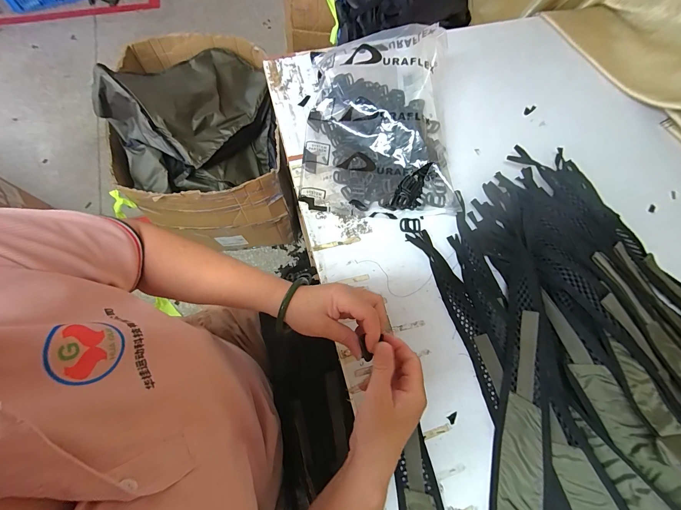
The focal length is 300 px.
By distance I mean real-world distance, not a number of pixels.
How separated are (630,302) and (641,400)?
0.134 metres

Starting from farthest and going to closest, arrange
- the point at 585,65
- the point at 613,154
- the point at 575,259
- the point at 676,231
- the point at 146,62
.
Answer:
1. the point at 146,62
2. the point at 585,65
3. the point at 613,154
4. the point at 676,231
5. the point at 575,259

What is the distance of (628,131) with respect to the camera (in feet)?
2.033

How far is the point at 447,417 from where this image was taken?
436 mm

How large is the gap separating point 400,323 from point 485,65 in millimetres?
603

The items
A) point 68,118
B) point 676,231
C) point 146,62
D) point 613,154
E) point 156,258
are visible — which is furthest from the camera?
point 68,118

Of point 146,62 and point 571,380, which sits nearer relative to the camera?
point 571,380

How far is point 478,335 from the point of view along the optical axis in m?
0.467

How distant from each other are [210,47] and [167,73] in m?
0.207

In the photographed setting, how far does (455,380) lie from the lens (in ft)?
1.483

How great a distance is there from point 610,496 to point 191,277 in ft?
1.839

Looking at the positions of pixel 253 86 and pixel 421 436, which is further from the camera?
pixel 253 86

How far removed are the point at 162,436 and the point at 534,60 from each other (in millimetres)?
918

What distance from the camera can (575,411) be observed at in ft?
1.335

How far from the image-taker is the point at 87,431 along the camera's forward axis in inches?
7.12

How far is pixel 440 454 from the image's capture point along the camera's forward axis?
1.381 feet

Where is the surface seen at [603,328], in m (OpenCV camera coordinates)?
(0.371, 0.103, 0.419)

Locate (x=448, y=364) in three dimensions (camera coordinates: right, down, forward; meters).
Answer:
(0.167, 0.170, 0.460)

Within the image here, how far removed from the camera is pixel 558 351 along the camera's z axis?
1.405 feet

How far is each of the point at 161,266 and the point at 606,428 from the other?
1.903 ft

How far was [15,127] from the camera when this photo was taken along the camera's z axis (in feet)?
4.561

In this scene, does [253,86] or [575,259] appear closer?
[575,259]

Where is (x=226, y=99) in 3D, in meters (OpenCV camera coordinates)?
(-0.351, -0.482, 0.919)
